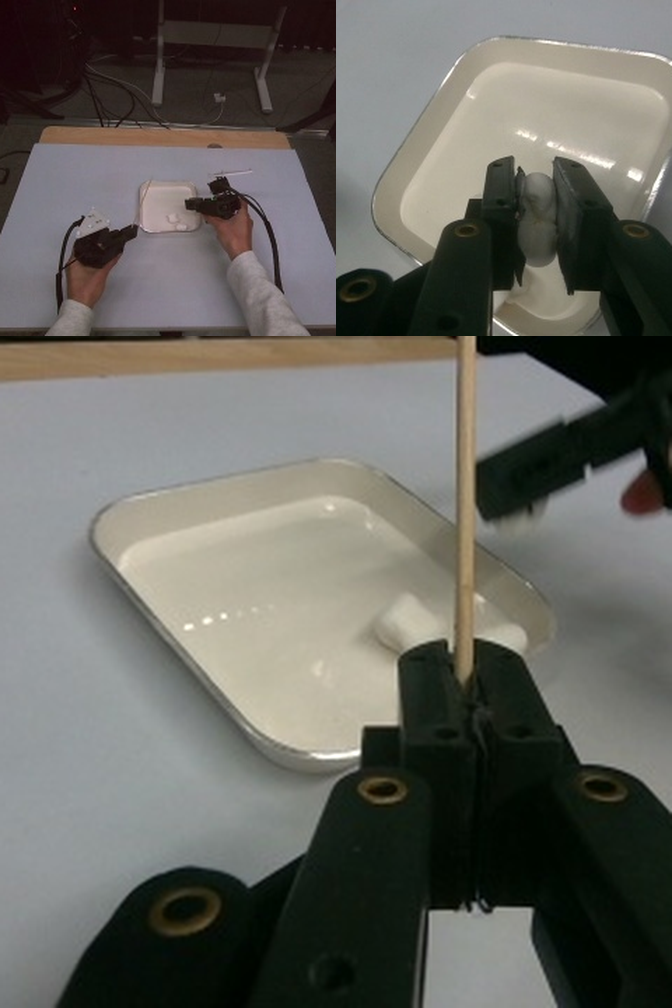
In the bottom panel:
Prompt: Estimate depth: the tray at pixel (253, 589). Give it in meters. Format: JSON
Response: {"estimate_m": 0.259}

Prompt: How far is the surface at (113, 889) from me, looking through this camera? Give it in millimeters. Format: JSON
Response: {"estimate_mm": 167}

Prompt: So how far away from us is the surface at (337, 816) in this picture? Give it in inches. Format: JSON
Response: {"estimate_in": 2.7}

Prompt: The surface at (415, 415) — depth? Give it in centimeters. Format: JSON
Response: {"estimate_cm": 41.4}

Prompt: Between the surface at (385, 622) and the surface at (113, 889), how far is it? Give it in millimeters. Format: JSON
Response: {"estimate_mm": 130}

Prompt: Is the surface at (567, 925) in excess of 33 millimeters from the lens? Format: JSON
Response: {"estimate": true}

